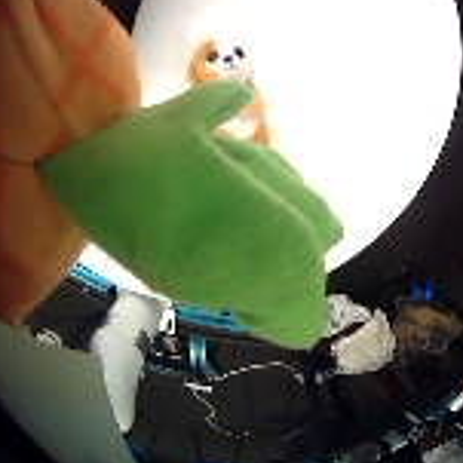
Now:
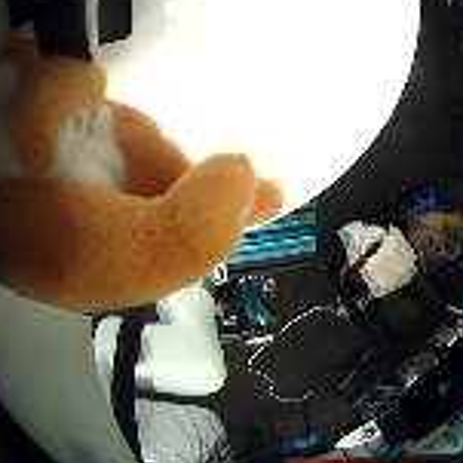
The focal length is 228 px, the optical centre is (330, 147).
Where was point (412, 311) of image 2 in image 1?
[380, 392]
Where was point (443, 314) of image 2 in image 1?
[401, 415]
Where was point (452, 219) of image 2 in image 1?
[444, 318]
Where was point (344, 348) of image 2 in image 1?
[296, 406]
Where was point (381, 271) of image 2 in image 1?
[353, 351]
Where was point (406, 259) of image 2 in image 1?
[383, 346]
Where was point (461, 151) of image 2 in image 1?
out of view
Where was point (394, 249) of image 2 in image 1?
[373, 334]
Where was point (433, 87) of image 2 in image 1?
[461, 168]
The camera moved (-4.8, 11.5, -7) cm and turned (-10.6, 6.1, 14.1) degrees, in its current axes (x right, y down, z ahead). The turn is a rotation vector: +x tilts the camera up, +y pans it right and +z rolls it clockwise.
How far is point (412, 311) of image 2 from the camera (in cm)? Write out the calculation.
Match in image 1: (380, 392)
Lens distortion: too large to triangulate
Depth ≈ 149.1 cm
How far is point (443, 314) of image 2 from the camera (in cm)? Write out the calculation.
Match in image 1: (401, 415)
Lens distortion: too large to triangulate
Depth ≈ 72.2 cm
